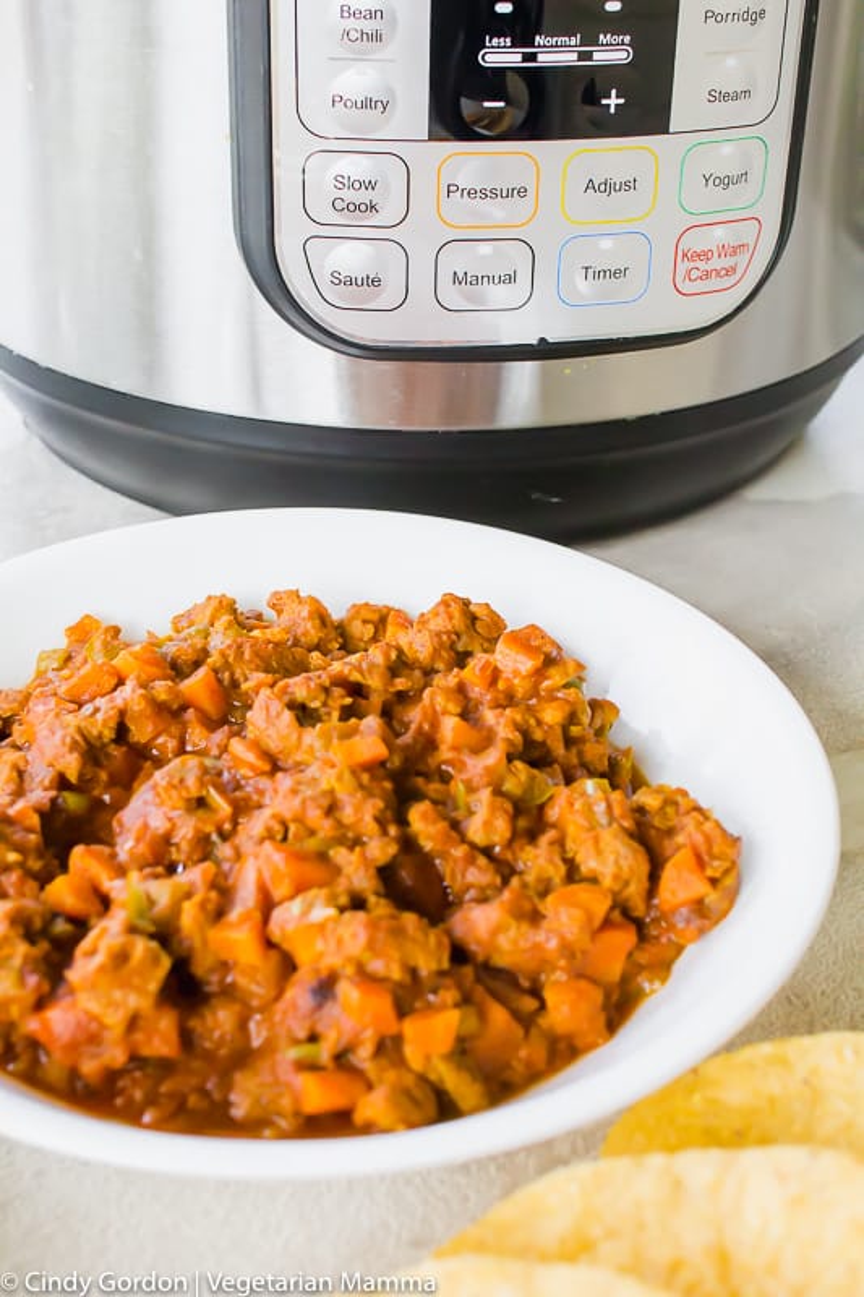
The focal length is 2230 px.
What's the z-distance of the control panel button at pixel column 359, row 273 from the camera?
It's about 48.2cm away.
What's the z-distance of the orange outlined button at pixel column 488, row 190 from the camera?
It's about 47.4cm away.
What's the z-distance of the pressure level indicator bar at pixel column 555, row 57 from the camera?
It's about 46.1cm away.
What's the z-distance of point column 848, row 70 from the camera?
It's about 49.8cm away.
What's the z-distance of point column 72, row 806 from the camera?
It's about 43.0cm away.
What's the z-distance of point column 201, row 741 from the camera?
It's about 44.6cm away.
